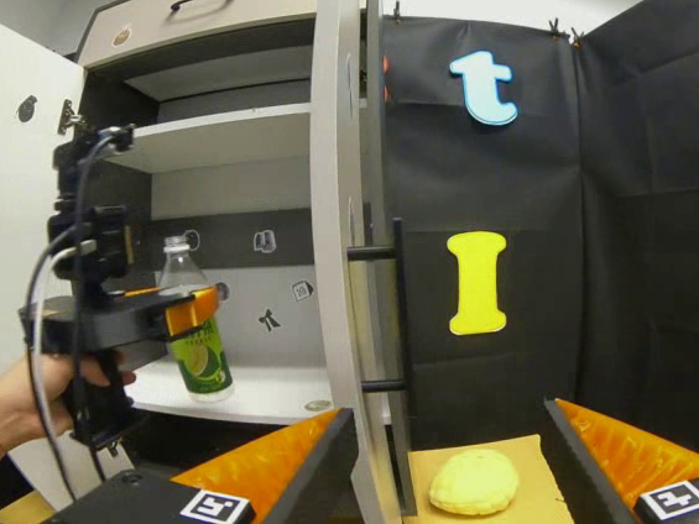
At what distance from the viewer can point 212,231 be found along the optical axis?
82.0 cm

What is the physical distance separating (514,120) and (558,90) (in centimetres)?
21.5

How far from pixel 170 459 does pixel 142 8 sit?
94.6 centimetres

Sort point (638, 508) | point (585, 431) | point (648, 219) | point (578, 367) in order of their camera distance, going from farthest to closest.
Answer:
1. point (578, 367)
2. point (648, 219)
3. point (585, 431)
4. point (638, 508)

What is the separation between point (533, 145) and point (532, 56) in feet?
1.22

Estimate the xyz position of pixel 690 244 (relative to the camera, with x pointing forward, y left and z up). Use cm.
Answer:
(64.3, -74.9, 3.0)

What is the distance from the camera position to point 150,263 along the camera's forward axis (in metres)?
0.81

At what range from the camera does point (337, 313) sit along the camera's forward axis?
8.65 inches

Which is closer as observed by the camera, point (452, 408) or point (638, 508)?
point (638, 508)

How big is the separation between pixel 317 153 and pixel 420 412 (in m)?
1.03

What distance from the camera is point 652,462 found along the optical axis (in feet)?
0.24

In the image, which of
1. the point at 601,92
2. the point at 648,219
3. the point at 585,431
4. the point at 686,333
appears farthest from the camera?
the point at 601,92

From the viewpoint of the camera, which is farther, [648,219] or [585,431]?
[648,219]

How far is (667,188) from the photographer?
69.9 centimetres

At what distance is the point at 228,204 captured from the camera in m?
0.81

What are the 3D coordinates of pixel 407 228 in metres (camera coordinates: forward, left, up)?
(1.045, -0.154, 0.102)

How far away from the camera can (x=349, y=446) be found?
0.14 m

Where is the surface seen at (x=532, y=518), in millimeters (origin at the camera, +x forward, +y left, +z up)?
(548, -302, -568)

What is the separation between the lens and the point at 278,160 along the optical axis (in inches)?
31.52

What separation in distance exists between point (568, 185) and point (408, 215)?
0.49 m

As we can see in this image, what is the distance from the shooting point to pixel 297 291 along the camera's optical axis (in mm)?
813

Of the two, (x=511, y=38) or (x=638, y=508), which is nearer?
(x=638, y=508)

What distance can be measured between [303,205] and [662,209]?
0.83 meters
